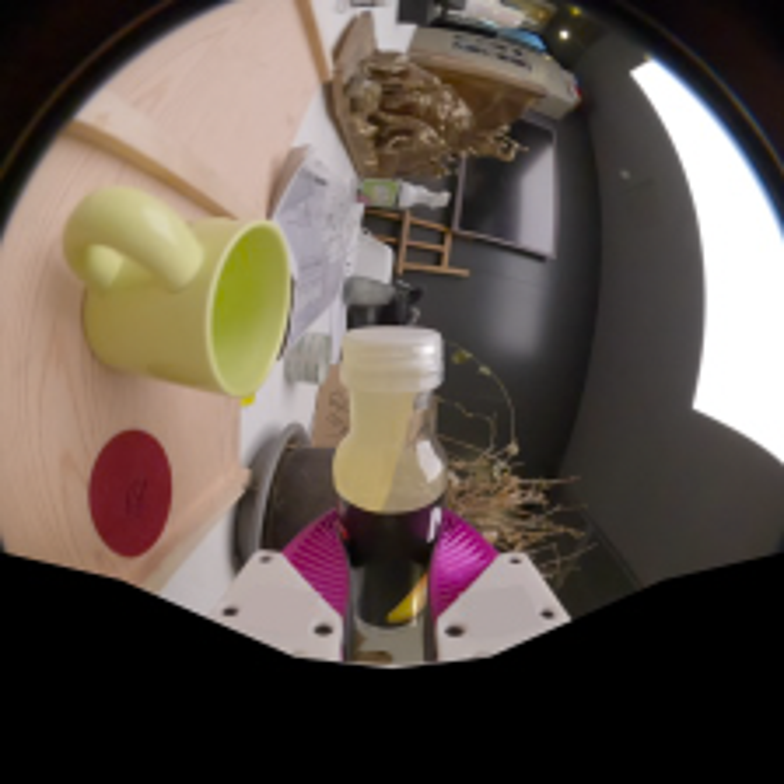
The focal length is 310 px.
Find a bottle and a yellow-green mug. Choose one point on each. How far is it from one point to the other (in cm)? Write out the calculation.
Bottle: at (390, 467), depth ≈ 10.1 cm
Yellow-green mug: at (201, 302), depth ≈ 8.0 cm
Difference in the image plane ≈ 8.0 cm
Depth difference = 10.1 - 8.0 = 2.1 cm
Total distance = √(difference in the image plane² + depth difference²) = √(8.0² + 2.1²) = 8.3 cm
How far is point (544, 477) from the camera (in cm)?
273.5
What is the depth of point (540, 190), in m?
1.984
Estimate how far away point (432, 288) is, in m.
2.290
